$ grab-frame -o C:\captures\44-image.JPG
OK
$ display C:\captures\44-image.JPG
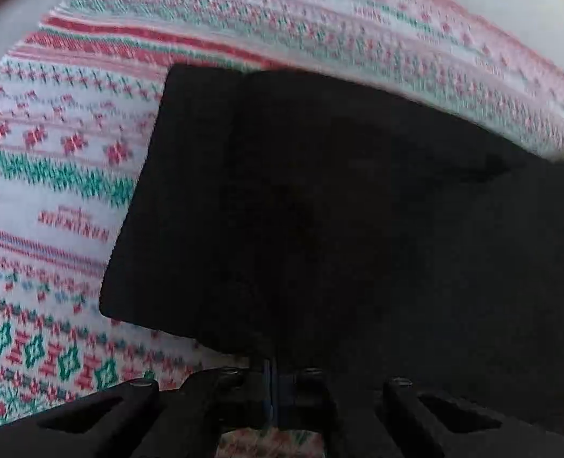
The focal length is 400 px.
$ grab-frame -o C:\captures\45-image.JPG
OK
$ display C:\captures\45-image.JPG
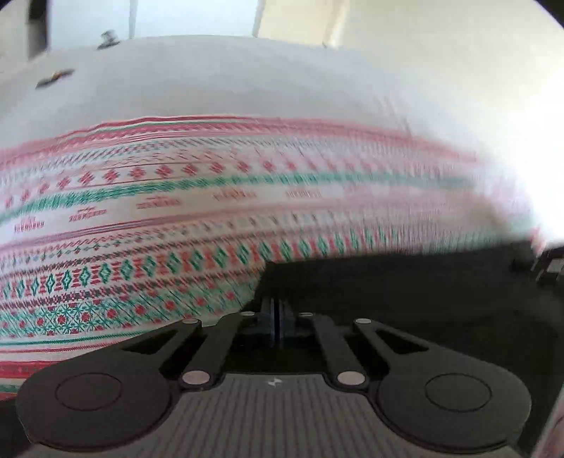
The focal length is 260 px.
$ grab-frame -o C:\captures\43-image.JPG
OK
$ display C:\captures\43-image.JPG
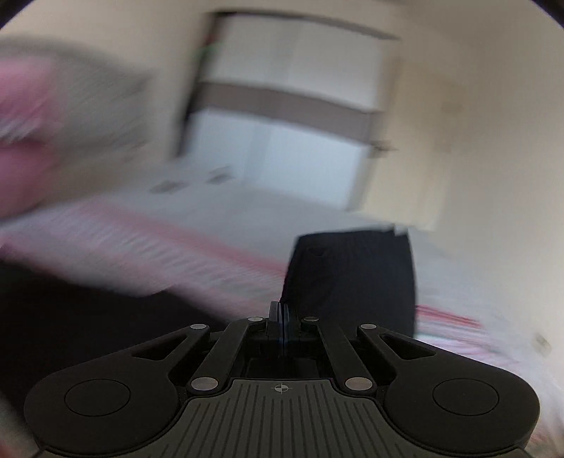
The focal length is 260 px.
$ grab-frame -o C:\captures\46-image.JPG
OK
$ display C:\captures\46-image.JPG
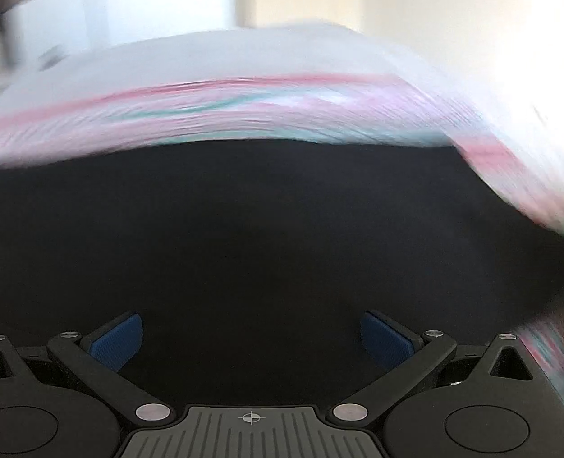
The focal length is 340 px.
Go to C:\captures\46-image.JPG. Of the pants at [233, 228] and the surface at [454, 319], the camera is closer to the surface at [454, 319].
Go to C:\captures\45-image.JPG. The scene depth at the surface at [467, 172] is 33.9 cm.
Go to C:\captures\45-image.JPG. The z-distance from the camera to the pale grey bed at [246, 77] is 37.3 cm.
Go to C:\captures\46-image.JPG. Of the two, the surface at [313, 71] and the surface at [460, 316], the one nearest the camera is the surface at [460, 316].
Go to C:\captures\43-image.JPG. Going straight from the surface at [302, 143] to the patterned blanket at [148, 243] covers 165.4 cm.
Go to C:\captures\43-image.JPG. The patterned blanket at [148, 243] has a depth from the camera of 51.1 cm.
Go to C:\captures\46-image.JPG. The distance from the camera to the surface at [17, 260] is 19.0 cm.
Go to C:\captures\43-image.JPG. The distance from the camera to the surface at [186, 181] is 111.0 cm.
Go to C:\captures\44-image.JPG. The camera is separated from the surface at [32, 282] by 14.8 cm.
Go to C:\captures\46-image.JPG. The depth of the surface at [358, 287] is 18.6 cm.
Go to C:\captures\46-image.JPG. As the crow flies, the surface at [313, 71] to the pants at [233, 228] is 39.8 cm.
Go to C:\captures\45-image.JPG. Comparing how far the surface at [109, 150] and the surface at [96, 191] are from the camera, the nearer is the surface at [96, 191].
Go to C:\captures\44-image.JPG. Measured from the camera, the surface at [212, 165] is 17.6 cm away.
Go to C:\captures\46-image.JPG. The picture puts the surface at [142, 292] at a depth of 18.2 cm.
